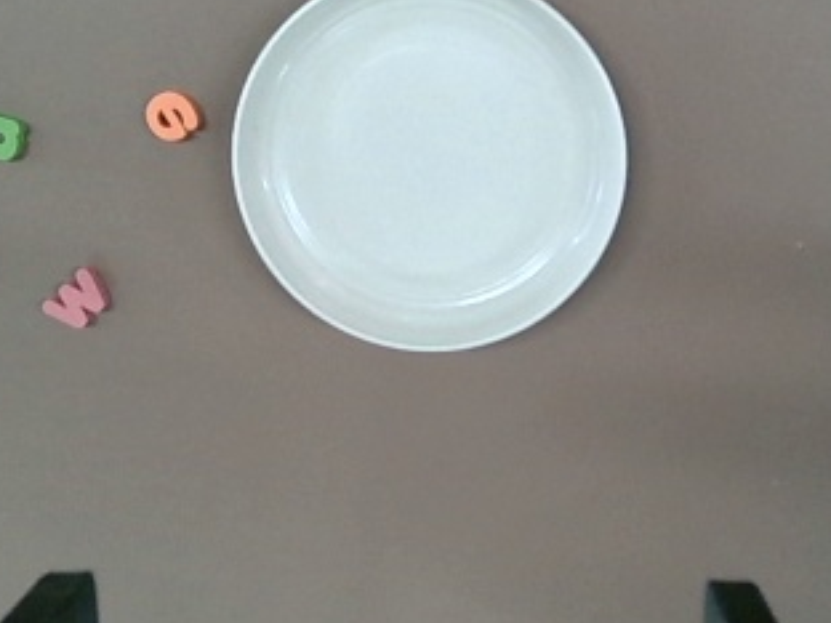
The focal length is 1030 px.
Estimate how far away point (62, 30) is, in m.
0.53
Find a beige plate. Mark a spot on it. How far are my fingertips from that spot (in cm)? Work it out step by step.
Where the fingertips would meet: pixel (410, 603), depth ≈ 16.4 cm
Beige plate: pixel (432, 155), depth ≈ 53.7 cm
Forward = object depth − fingertip depth = 53.7 − 16.4 = 37.3 cm
Right of the fingertips ≈ -1.3 cm
Down from the fingertips ≈ -9.7 cm
Total distance = √(forward² + right² + down²) = √(37.3² + (-1.3)² + (-9.7)²) = 38.6 cm
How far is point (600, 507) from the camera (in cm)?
58.9
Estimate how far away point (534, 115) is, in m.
0.53
